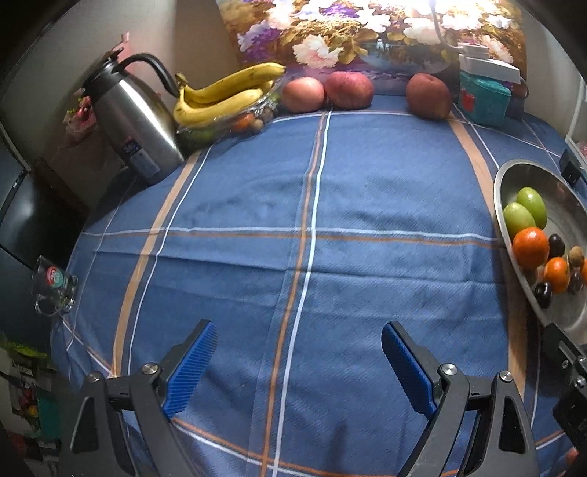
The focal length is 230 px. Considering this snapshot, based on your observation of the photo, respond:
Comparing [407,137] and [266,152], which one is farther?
[266,152]

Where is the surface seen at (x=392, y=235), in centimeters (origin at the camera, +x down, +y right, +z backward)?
(-2.0, 8.4, -18.5)

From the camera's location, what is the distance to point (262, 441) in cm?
13.2

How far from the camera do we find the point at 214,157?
315 mm

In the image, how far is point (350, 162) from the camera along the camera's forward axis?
23.5cm

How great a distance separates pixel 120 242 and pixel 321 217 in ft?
1.084

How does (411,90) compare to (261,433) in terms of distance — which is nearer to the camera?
(261,433)

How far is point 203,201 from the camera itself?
10.59 inches

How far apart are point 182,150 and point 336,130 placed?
271 millimetres

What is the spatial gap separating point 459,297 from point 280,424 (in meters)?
0.171

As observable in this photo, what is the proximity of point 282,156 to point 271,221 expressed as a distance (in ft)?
0.344

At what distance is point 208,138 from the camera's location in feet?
1.071

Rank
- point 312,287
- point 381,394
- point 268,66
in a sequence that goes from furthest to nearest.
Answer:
point 268,66 > point 312,287 > point 381,394

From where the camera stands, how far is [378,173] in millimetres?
218

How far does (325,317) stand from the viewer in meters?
0.169

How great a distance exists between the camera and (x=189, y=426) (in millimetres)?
146

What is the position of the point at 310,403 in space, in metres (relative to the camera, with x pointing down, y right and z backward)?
(0.107, 0.010, -0.141)
